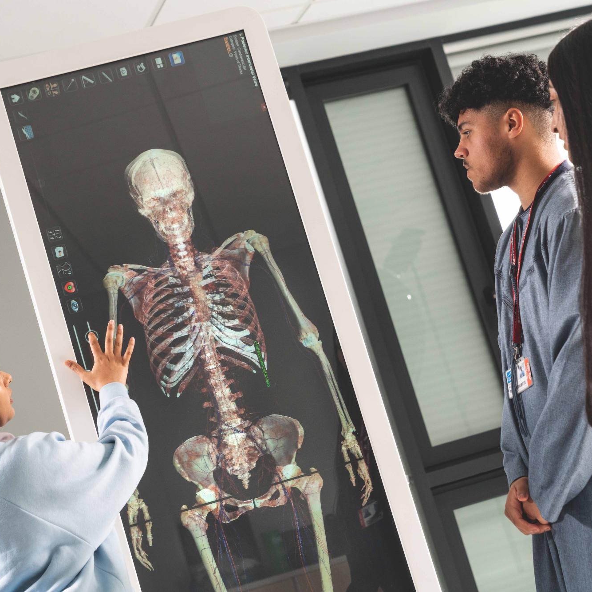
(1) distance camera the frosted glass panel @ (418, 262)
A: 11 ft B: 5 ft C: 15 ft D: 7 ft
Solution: A
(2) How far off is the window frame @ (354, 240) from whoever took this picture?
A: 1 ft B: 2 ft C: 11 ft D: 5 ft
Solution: C
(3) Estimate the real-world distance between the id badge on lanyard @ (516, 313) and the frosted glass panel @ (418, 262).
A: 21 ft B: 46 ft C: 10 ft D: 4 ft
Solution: D
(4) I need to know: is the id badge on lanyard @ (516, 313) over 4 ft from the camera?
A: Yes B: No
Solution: A
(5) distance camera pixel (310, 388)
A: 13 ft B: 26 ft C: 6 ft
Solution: C
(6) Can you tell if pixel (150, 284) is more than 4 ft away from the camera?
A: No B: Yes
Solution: B
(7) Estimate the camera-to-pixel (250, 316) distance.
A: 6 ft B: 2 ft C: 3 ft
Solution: A
